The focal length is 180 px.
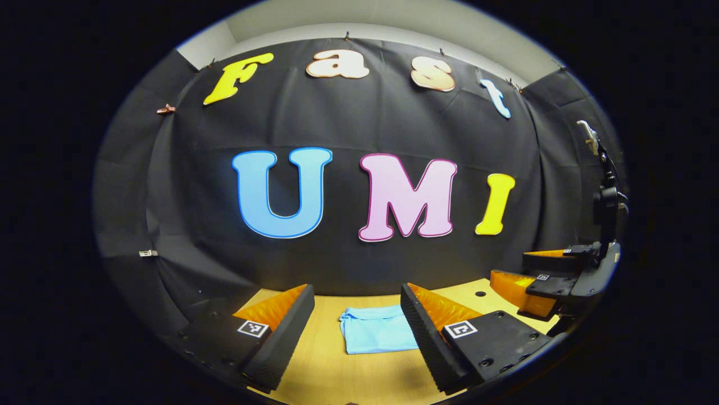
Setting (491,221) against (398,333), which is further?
(491,221)

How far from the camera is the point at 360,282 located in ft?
2.088

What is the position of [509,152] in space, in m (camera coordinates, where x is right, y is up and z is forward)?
(0.663, 0.278, 0.580)

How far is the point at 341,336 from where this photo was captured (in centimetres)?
41.1

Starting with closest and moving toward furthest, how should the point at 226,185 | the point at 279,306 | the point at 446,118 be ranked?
the point at 279,306
the point at 226,185
the point at 446,118

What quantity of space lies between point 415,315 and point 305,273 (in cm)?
59.1

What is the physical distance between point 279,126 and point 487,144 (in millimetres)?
793

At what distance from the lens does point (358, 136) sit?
1.777ft

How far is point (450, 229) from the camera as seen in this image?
61.0cm

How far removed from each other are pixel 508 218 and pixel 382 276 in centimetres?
62.9

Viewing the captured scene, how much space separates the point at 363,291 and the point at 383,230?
31.8 centimetres

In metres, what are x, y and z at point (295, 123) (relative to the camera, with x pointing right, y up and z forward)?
(-0.221, 0.309, 0.512)

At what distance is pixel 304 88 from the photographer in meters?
0.506

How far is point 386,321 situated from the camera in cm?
48.9

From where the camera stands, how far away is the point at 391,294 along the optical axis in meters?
0.673

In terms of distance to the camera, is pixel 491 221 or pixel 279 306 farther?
pixel 491 221

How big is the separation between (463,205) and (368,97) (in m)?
0.560

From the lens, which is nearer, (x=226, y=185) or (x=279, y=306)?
(x=279, y=306)

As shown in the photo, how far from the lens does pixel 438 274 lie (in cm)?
65.7

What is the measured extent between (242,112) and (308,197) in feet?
1.524

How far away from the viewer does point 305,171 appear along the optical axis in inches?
20.64

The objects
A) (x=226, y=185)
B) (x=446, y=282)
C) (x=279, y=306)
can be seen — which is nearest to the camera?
(x=279, y=306)

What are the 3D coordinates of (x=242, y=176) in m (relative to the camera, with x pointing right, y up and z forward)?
(-0.395, 0.112, 0.493)
